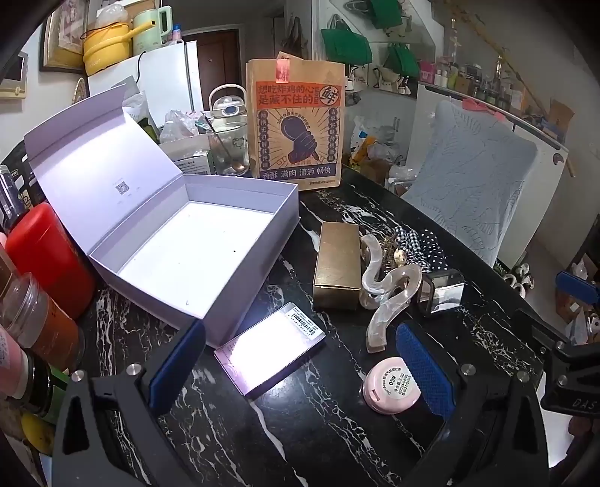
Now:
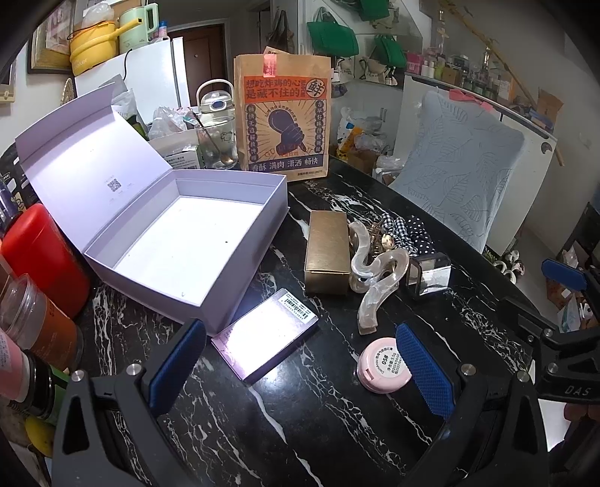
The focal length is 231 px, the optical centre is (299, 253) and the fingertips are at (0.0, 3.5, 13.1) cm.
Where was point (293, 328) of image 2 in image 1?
[300, 343]
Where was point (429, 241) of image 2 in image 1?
[442, 256]
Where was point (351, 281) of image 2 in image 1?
[361, 297]
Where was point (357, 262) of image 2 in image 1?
[368, 278]
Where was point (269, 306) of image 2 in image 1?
[275, 320]
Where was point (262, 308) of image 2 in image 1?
[268, 321]
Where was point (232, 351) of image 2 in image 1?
[235, 365]
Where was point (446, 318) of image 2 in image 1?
[457, 337]
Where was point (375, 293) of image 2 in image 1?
[386, 311]
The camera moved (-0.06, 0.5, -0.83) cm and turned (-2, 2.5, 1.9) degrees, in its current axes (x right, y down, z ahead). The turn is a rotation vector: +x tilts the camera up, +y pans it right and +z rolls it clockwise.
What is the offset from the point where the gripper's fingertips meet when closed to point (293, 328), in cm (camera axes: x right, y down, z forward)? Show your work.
Match in image 1: (300, 343)
Lens distortion: small
Corrected for the turn = (300, 343) rotated by (2, -2.5, -1.9) degrees = (293, 334)
Disparity in y = 334 - 328 = 6 px, too small to triangulate
Depth ~ 19.8 cm
Right of the camera ~ -0.5 cm
Down from the camera ~ 6.7 cm
From the fingertips = (right, down, depth) - fingertips = (-0.5, 6.7, 19.8) - (0.0, 3.5, 13.1) = (-0.5, 3.2, 6.7) cm
Between the fingers? no
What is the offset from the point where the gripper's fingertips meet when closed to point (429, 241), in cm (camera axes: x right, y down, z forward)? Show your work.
Match in image 1: (442, 256)
Lens distortion: too large to triangulate
Depth ~ 26.2 cm
Right of the camera ~ 16.8 cm
Down from the camera ~ -1.6 cm
From the fingertips = (right, down, depth) - fingertips = (16.8, -1.6, 26.2) - (0.0, 3.5, 13.1) = (16.8, -5.1, 13.1) cm
Between the fingers? no
